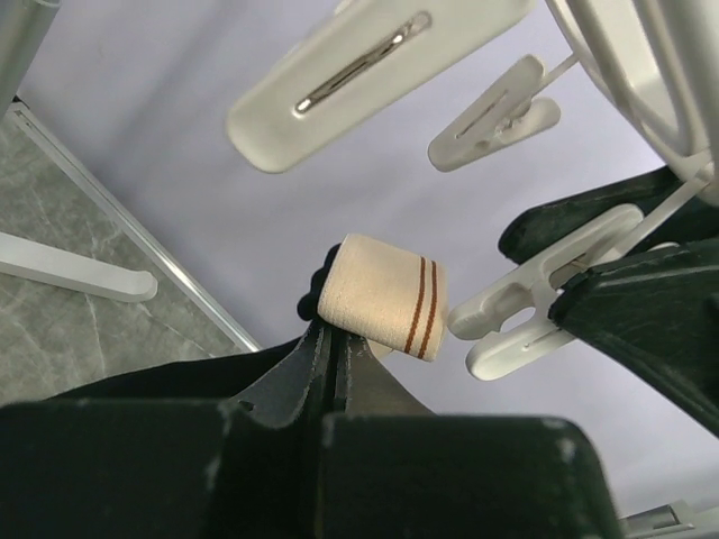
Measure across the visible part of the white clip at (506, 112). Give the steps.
True size: about 2.3 cm
Edges: (486, 91), (528, 136)
Size in pixels = sqrt((528 - 486)^2 + (136 - 91)^2) = 62 px
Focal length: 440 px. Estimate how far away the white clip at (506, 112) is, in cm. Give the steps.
Depth = focal length * true size / size in pixels = 440 * 2.3 / 62 = 16.3 cm
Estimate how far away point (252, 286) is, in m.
0.575
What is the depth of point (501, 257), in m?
0.491
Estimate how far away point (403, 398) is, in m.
0.080
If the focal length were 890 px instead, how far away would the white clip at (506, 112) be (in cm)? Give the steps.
Depth = focal length * true size / size in pixels = 890 * 2.3 / 62 = 33.0 cm
